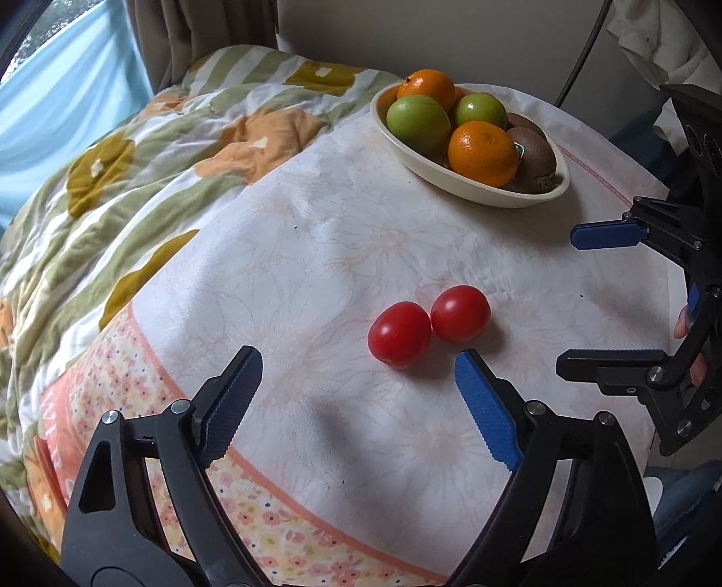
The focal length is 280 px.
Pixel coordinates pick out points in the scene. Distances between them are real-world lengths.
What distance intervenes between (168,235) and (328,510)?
0.464 m

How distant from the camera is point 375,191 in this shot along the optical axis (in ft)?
0.663

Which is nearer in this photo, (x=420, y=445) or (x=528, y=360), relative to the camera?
(x=420, y=445)

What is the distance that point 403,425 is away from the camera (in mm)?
127

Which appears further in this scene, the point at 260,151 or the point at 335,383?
the point at 260,151

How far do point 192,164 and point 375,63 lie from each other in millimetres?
777

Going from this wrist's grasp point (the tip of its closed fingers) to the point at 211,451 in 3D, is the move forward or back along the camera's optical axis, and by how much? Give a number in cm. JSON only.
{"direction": "back", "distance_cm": 7.0}

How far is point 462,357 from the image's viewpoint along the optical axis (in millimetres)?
108

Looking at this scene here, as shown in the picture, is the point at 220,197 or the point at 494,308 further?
the point at 220,197

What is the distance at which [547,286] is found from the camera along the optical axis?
171mm

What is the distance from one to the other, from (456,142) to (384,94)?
3.97 inches

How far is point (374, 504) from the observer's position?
0.104 metres

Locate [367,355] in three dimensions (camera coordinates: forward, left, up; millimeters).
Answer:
(144, -4, -42)

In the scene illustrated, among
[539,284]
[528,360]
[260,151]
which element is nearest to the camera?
[528,360]

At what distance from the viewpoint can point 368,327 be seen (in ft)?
0.497

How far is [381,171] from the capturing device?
8.46 inches

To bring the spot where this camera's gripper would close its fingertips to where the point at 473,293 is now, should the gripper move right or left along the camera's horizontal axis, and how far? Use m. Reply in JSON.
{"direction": "right", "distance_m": 0.061}

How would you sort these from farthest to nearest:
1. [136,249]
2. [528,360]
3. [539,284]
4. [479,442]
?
[136,249] → [539,284] → [528,360] → [479,442]

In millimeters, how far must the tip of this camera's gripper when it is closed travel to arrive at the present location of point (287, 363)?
41

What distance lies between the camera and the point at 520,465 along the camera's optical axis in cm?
4.9

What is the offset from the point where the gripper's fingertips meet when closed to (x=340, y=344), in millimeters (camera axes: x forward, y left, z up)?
(16, 10, -2)

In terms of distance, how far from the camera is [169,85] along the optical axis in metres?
0.695

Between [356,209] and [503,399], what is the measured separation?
15.4 cm

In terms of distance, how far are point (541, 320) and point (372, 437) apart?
0.133m

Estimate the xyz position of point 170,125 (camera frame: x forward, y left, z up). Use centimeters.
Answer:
(46.5, 44.2, 35.2)

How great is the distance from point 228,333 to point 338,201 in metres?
0.117

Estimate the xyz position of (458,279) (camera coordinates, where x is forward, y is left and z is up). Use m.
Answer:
(0.168, -0.063, -0.002)
